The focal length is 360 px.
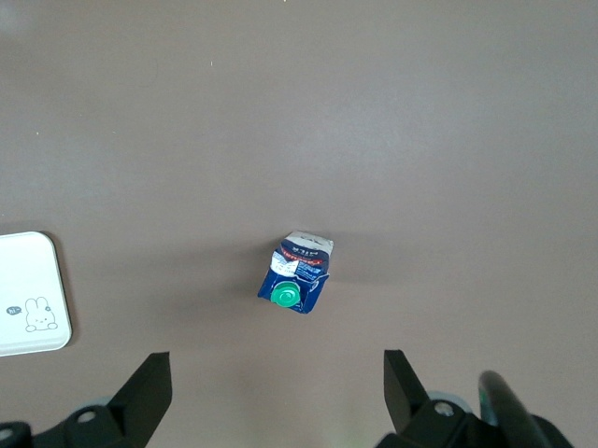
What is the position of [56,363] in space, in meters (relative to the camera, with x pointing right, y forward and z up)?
(-0.462, 0.676, -0.261)

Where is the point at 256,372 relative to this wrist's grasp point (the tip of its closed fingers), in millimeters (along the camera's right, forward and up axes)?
(-72, 503, -213)

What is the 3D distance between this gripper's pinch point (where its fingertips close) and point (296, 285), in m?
0.271

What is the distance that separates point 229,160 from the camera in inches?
24.25

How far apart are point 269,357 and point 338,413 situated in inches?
6.67

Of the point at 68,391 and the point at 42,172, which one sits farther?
the point at 68,391

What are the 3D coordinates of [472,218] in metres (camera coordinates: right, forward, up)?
(0.293, 0.617, 0.011)

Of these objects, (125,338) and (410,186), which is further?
(125,338)

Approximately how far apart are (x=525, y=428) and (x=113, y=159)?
0.673 m

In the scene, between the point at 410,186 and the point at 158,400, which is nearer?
the point at 158,400

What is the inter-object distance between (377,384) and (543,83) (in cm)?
58.8

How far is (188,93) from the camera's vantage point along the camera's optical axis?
1.977 ft

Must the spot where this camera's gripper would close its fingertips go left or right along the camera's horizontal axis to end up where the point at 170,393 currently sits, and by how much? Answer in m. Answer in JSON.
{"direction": "left", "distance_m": 0.048}

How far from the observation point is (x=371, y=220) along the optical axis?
0.622 meters

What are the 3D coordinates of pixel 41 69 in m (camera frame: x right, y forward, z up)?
(-0.438, 0.604, 0.264)

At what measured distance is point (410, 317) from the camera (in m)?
0.644

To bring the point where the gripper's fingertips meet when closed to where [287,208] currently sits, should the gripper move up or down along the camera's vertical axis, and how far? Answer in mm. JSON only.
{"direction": "up", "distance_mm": 89}

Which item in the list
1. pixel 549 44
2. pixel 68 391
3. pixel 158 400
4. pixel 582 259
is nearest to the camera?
pixel 158 400

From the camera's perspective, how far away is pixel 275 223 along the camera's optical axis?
24.73 inches

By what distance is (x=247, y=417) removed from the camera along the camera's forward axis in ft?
2.231

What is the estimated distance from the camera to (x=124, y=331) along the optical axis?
664 mm

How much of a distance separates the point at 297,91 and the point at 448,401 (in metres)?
0.565

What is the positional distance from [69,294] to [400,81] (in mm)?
693

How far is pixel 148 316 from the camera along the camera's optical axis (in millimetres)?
658

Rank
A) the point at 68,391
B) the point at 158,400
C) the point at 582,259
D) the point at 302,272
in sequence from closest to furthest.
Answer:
the point at 158,400, the point at 302,272, the point at 582,259, the point at 68,391

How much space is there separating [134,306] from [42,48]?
1.532ft

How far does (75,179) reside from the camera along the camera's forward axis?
628 millimetres
